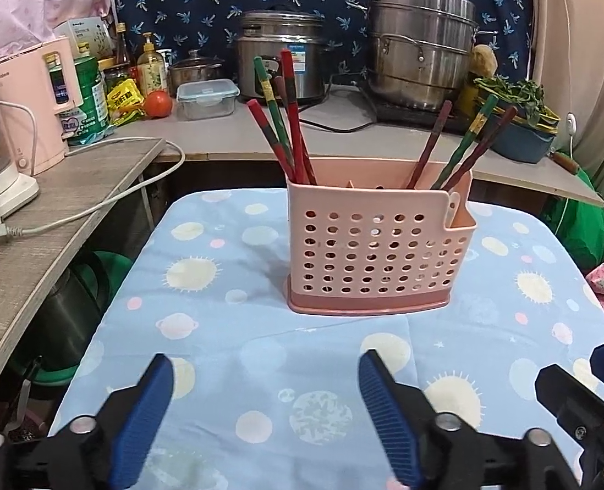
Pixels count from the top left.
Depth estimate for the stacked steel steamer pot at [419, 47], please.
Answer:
64.0 cm
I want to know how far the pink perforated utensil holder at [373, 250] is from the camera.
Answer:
30.1 cm
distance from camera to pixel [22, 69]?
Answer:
37.6 cm
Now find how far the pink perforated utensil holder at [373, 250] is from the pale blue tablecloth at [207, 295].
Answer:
18.7 cm
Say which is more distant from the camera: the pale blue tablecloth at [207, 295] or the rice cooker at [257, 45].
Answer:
the rice cooker
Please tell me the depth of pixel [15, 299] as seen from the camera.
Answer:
24.8 cm
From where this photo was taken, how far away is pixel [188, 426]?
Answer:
24.0 cm
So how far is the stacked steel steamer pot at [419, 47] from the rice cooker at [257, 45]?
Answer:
38.9 cm
